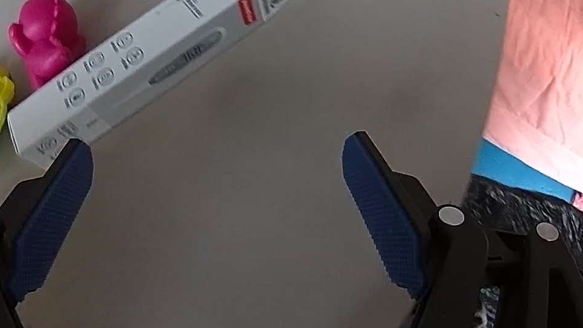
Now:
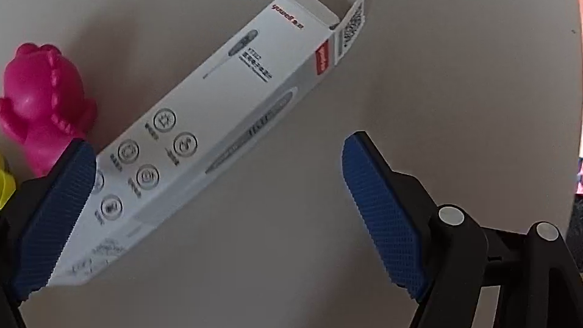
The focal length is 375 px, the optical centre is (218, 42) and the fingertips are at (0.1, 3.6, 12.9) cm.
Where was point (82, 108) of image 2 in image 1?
[74, 40]
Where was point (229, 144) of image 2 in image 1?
[168, 62]
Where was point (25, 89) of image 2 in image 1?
[34, 19]
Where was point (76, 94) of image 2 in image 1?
[71, 28]
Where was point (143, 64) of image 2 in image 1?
[124, 13]
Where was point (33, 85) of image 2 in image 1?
[40, 17]
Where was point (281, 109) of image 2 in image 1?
[213, 45]
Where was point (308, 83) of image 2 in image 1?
[236, 29]
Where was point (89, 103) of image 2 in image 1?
[80, 38]
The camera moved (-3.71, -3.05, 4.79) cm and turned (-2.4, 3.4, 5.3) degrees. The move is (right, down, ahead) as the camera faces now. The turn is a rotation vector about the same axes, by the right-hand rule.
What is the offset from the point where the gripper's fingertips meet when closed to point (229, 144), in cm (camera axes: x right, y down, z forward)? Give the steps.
Same point in image 1: (168, 62)
Lens distortion: small
Without the rotation = (168, 62) rotated by (2.4, -3.4, -5.3) degrees = (147, 52)
Shift in y = 52 - 144 = -92 px
Pixels from centre = 52 - 42 = 10 px
Depth = (focal length * move down - pixels from centre * move ahead) / shift = (375 * (-3.05) - 10 * 4.79) / (-92) = (-1143.75 - 47.9) / (-92) = -1191.65 / (-92) = 13.0 cm
Right of the camera = (x - centre x) * depth / focal length = (229 - 218) * 13.0 / 375 = 0.4 cm
Down from the camera = (y - centre y) * depth / focal length = (144 - 42) * 13.0 / 375 = 3.5 cm
Offset = (right, down, depth) - fingertips = (0.4, 3.5, 13.0) - (0.1, 3.6, 12.9) = (0.3, -0.1, 0.1) cm
Would the fingertips close on that exact spot? yes
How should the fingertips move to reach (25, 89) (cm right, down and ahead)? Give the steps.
Same point in image 1: (34, 19)
Lens distortion: too large to triangulate
Depth by eye ≈ 13.6 cm
Right of the camera ≈ -7.8 cm
Down from the camera ≈ 1.9 cm
Offset = (right, down, depth) - fingertips = (-7.8, 1.9, 13.6) - (0.1, 3.6, 12.9) = (-7.9, -1.7, 0.7) cm
Would the fingertips close on that exact spot? no
